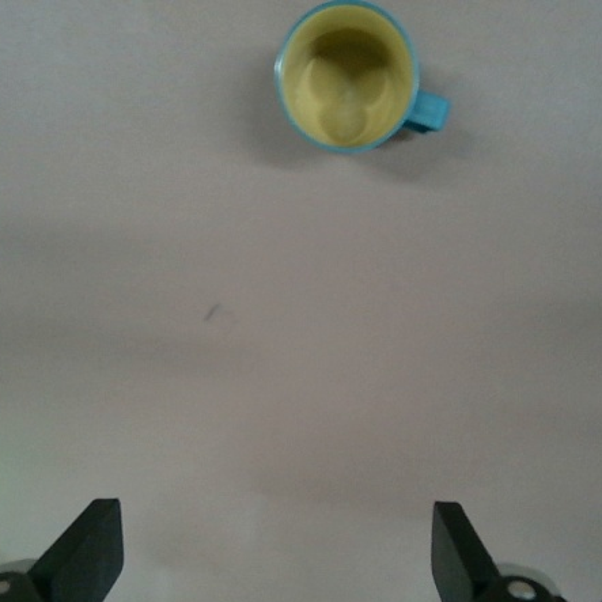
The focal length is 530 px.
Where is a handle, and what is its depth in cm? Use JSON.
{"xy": [431, 109], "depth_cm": 32.2}
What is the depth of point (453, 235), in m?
0.425
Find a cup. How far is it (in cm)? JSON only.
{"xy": [349, 91], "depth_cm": 39.4}
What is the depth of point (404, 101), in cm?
32.1
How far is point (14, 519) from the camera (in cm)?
54.4
